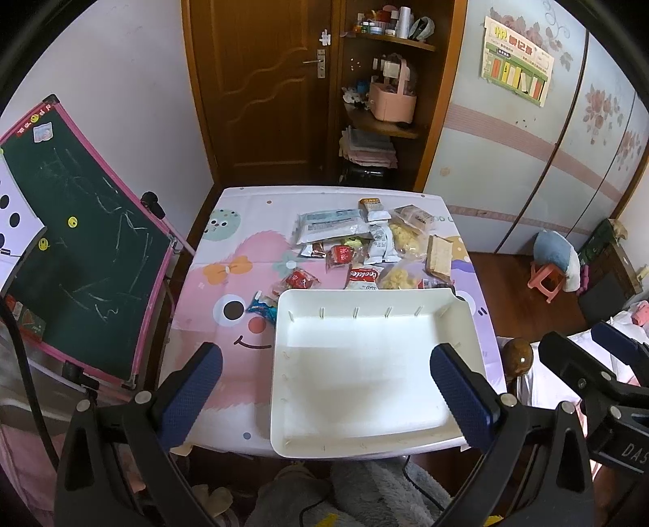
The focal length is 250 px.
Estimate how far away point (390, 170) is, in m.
1.225
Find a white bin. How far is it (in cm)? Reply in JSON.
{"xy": [377, 365], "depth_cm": 36.9}
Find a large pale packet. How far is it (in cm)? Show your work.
Position in the image: (331, 227)
Opposite edges: (297, 230), (362, 219)
Span in pixels = sqrt((362 - 297)**2 + (230 - 219)**2) = 66 px
Real span ~ 14.5 cm
Depth = focal length * real span / span in pixels = 250 * 14.5 / 66 = 54.9 cm
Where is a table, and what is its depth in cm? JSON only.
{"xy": [211, 284], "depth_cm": 47.4}
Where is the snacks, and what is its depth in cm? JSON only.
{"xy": [365, 247], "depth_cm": 50.5}
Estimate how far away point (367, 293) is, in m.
0.376
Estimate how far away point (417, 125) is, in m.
0.887
